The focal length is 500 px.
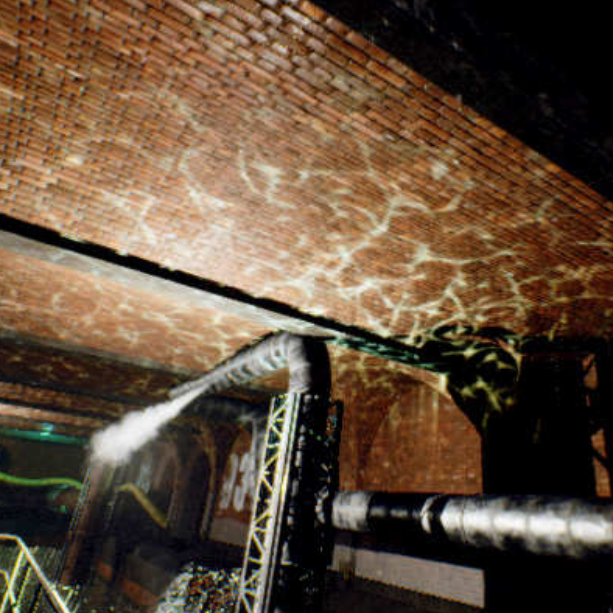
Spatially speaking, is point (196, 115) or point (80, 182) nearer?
point (196, 115)

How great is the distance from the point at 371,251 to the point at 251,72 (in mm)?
2885

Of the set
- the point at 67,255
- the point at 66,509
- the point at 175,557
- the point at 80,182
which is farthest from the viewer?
the point at 66,509

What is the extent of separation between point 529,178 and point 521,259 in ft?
6.24

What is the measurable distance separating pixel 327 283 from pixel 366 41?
4171mm

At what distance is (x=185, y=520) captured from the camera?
2451cm

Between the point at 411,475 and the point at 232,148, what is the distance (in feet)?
29.5

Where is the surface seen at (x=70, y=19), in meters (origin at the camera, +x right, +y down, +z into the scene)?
(-1.57, -1.97, 3.46)

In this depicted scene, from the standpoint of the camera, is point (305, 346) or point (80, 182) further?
point (305, 346)

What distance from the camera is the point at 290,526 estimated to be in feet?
21.2

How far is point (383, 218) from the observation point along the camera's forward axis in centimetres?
524

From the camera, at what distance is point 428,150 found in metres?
3.86

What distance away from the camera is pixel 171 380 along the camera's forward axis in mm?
14537

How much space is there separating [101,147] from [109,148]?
0.22ft

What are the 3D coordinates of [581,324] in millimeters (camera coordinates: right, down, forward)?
(4205, 264, 7136)

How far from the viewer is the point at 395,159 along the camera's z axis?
13.6 ft

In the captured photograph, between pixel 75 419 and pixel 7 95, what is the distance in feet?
70.3

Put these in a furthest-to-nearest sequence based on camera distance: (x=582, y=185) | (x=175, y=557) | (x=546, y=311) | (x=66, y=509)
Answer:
1. (x=66, y=509)
2. (x=175, y=557)
3. (x=546, y=311)
4. (x=582, y=185)

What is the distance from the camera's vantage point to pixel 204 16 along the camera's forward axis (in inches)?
121

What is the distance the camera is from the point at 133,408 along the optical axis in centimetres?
1946

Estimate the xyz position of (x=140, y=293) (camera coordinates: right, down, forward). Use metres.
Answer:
(-2.53, -0.27, 8.33)

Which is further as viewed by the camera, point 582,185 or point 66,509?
point 66,509

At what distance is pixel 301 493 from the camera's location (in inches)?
266
